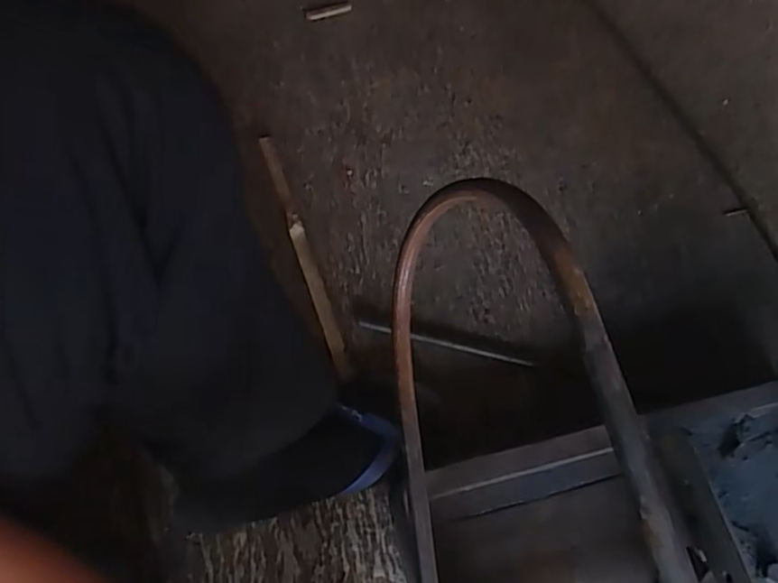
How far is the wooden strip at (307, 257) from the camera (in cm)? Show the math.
Edge pixels: (263, 136), (348, 380)
True size ~ 30.1 cm
Size in pixels = sqrt((348 - 263)**2 + (380 - 136)**2) = 258 px
Focal length ~ 620 px
Distance from the camera = focal length * true size / size in pixels = 620 * 30.1 / 258 = 72.3 cm
